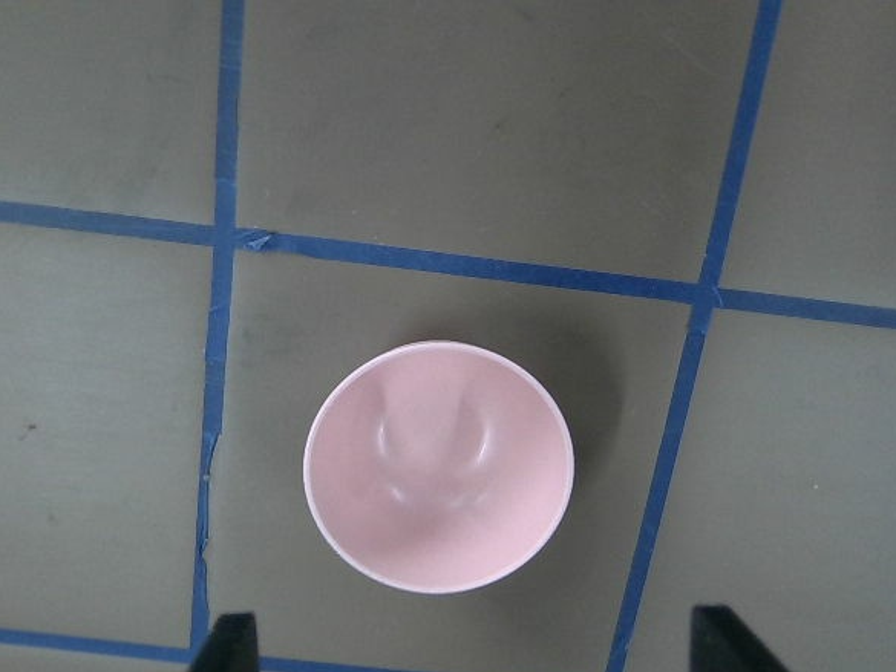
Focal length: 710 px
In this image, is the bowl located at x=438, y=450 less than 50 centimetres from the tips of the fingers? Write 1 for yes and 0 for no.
1

